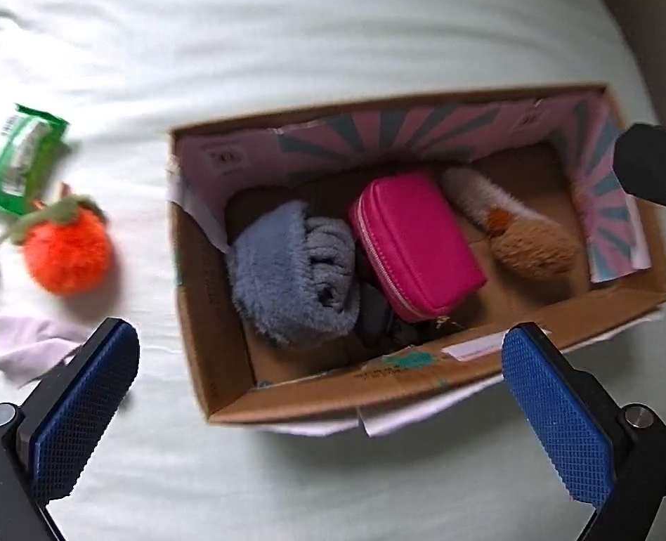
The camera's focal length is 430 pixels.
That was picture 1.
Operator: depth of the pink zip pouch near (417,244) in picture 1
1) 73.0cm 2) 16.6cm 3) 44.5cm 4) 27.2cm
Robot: 4
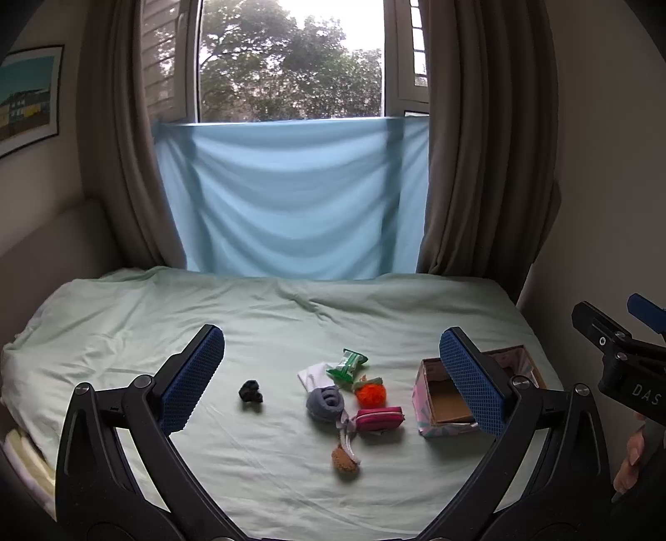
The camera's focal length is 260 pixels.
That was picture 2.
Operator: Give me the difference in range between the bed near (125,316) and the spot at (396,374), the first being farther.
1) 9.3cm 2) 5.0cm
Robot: 1
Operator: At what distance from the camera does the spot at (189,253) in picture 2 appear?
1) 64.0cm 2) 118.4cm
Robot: 2
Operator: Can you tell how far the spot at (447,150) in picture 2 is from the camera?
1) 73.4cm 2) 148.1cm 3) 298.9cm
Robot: 1
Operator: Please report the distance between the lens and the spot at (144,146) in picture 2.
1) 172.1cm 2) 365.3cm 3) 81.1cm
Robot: 3
